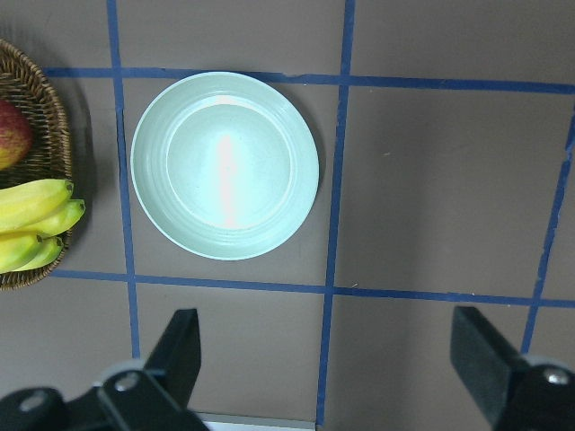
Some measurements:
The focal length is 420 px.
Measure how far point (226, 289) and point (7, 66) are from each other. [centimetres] 33.2 cm
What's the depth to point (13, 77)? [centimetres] 43.7 cm
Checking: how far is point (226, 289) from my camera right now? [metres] 0.503 m
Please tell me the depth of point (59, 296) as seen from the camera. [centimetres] 51.9 cm
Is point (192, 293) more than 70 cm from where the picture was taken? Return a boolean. false
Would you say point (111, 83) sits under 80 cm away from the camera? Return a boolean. true
